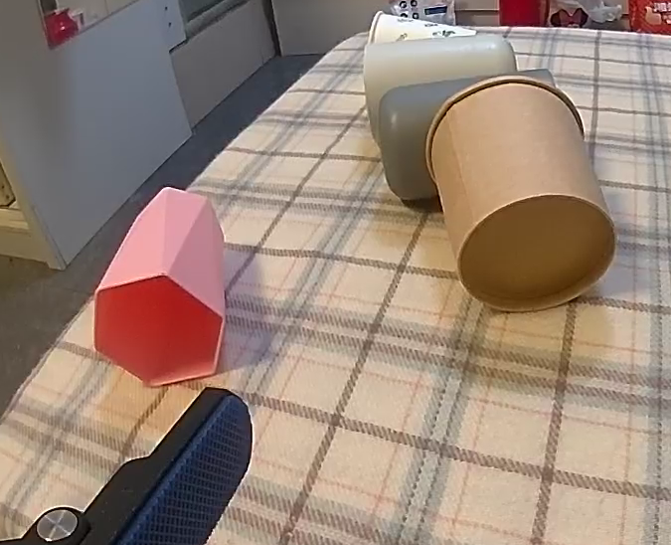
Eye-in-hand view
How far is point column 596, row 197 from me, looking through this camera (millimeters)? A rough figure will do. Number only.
244
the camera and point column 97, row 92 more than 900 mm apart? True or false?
True.
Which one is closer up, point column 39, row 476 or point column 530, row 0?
point column 39, row 476
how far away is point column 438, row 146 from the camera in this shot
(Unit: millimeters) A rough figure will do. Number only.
302
